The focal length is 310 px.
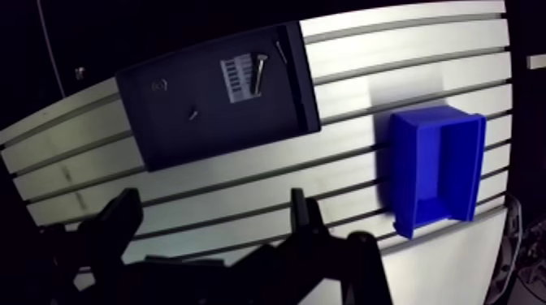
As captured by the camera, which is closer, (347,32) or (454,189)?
(347,32)

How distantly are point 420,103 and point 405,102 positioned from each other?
0.021 meters

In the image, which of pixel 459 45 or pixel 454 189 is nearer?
pixel 459 45

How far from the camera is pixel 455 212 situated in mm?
386

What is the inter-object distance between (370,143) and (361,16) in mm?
160

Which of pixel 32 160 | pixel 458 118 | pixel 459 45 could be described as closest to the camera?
pixel 458 118

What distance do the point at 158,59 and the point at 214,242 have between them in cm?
26.0

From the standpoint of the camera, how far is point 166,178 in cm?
38.9

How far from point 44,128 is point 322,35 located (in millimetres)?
394

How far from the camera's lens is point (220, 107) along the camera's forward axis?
1.155 ft

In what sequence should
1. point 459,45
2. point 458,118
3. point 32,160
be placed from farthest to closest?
point 32,160, point 459,45, point 458,118

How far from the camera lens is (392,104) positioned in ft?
1.233

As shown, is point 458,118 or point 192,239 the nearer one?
point 458,118

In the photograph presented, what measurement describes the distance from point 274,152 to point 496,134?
34.8 cm

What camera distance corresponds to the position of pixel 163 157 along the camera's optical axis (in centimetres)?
36.7

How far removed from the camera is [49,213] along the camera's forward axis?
401 millimetres

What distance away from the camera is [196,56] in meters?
0.329

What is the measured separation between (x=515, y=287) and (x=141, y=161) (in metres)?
2.931

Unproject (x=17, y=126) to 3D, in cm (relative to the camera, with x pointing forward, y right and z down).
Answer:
(34.6, -37.2, -5.2)

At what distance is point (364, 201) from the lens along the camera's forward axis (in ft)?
1.371

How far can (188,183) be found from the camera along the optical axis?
39.2 centimetres

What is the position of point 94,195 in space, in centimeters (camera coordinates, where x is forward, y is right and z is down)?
(39.2, -25.0, 5.0)

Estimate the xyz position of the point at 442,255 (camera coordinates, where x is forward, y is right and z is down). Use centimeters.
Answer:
(45.6, 29.5, 16.3)
